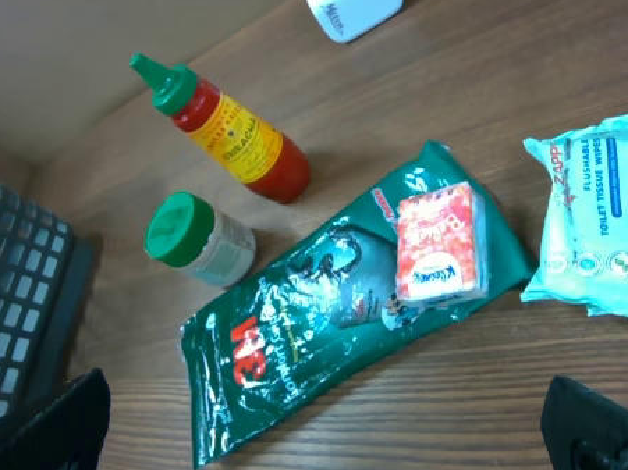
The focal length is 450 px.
- Is it pixel 369,135 or pixel 398,224 that's closer to the camera?
- pixel 398,224
- How far does the camera sit from pixel 553,314?
- about 26.2 centimetres
- Is pixel 290,409 more than 22 centimetres from where the picture was taken? (yes/no)
- yes
- What distance separates pixel 577,18 from the camera?
- about 33.4 centimetres
- Looking at this photo, what's the depth of pixel 561,384?
- about 8.8 centimetres
- Check whether the distance from the camera to pixel 479,359 is below 18 centimetres. (yes/no)
- no
- For the log: distance between pixel 479,359 and pixel 398,224?
- about 10.1 centimetres
- distance from pixel 553,314 to pixel 369,135?
- about 22.6 centimetres
